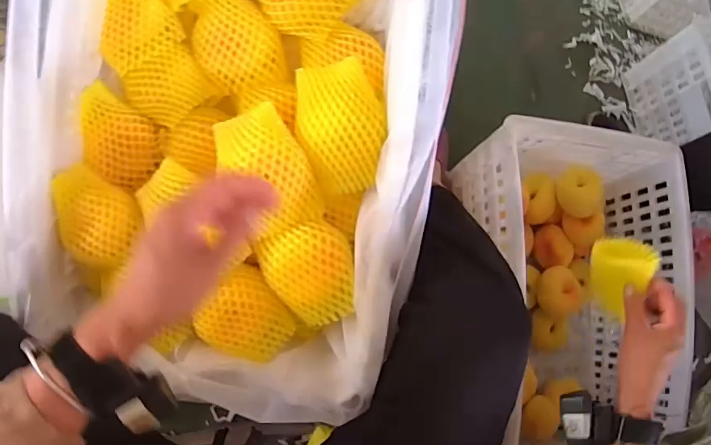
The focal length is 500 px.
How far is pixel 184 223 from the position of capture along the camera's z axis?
0.274 meters

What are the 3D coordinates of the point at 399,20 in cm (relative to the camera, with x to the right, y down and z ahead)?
(4.4, -17.1, 39.7)

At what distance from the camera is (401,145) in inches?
16.26

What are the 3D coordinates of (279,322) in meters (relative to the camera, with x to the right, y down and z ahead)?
(-0.071, 0.094, 0.456)

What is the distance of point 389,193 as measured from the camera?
0.422m

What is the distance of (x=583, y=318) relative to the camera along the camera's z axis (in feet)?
2.419

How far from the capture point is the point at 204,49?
17.42 inches

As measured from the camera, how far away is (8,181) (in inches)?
14.44

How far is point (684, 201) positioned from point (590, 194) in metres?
0.159

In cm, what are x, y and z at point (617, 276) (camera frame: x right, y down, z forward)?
(24.8, 4.2, 41.4)

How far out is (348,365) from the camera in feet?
1.435

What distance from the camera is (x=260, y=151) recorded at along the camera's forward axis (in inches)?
16.39

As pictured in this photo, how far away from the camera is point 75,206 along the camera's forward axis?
1.380ft
